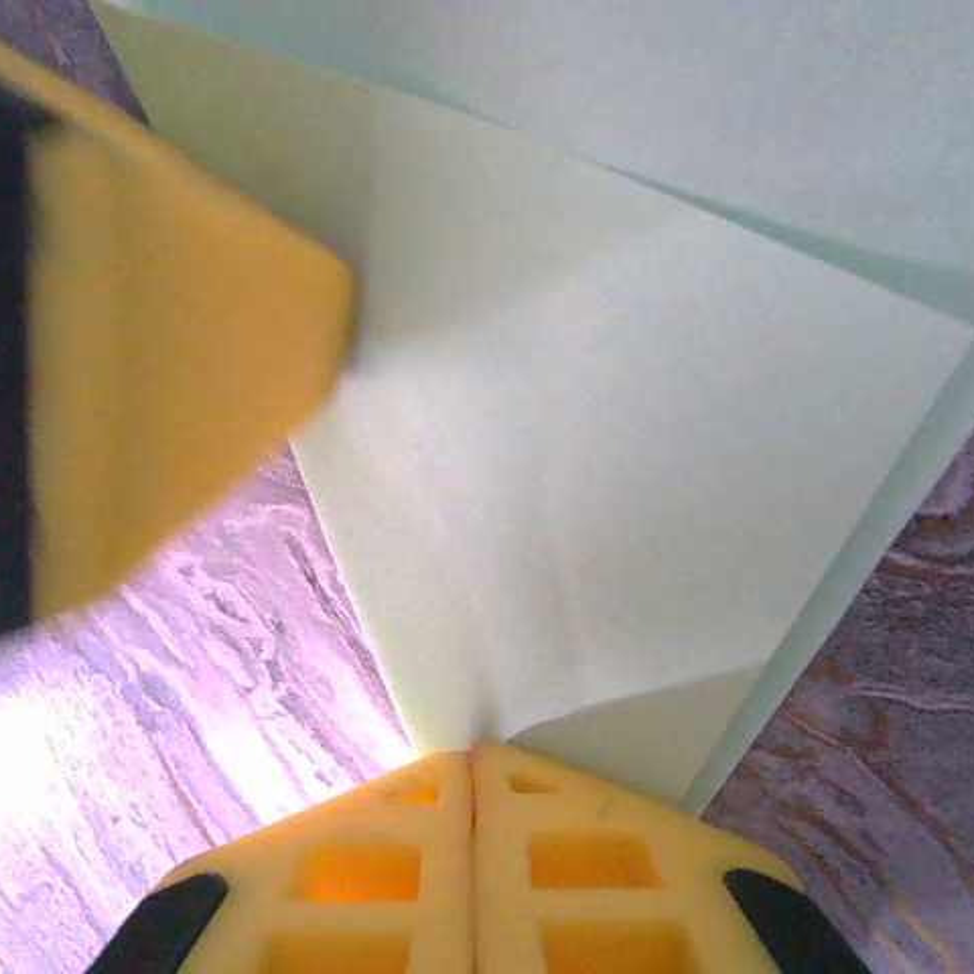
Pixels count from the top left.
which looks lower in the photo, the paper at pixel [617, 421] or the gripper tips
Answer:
the gripper tips
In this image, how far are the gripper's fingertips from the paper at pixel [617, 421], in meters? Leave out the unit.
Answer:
0.05
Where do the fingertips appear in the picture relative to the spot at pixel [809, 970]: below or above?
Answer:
above
